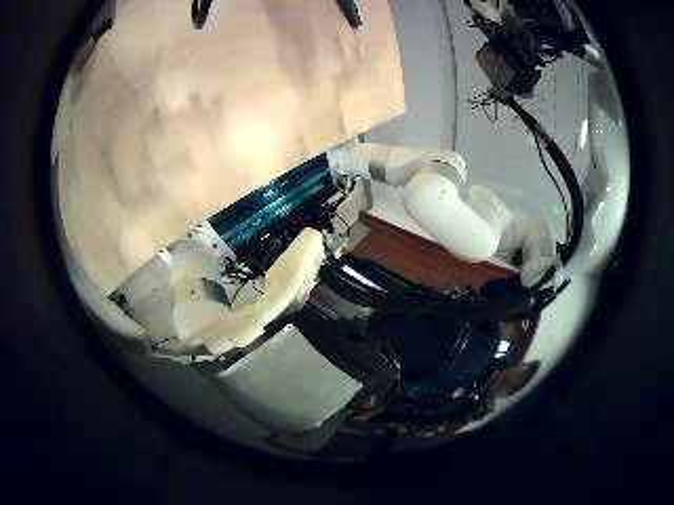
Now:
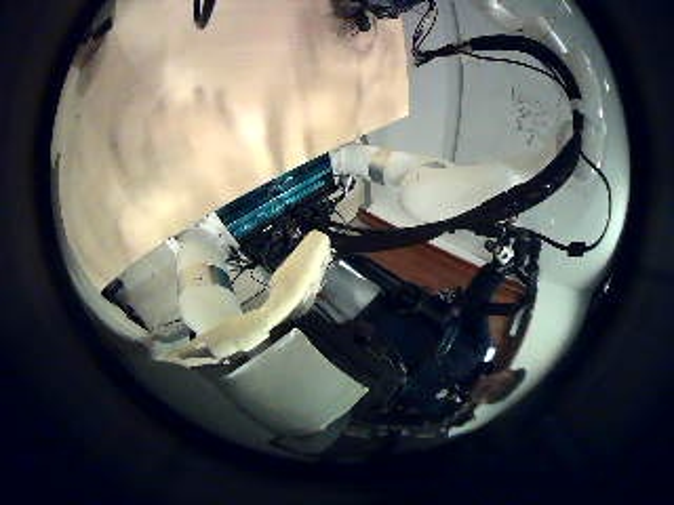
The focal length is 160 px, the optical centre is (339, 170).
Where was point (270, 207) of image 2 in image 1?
[267, 213]
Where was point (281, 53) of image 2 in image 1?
[270, 51]
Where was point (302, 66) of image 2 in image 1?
[292, 63]
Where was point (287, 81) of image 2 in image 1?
[278, 79]
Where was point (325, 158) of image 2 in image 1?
[323, 159]
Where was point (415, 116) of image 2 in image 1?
[414, 113]
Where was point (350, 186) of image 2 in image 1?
[350, 187]
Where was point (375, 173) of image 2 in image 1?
[376, 172]
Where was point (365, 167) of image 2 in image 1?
[365, 166]
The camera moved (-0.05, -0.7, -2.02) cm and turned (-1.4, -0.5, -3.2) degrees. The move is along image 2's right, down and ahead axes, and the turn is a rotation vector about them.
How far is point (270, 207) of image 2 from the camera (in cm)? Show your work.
Match in image 1: (267, 213)
Lens distortion: small
Corrected for the turn = (267, 213) rotated by (1.4, 0.5, 3.2) degrees = (267, 205)
Shift in x = 267 − 270 = -3 px, too small to triangulate
Estimated depth ≈ 37.9 cm
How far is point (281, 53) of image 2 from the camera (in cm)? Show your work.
Match in image 1: (270, 51)
Lens distortion: too large to triangulate
Estimated depth ≈ 24.3 cm
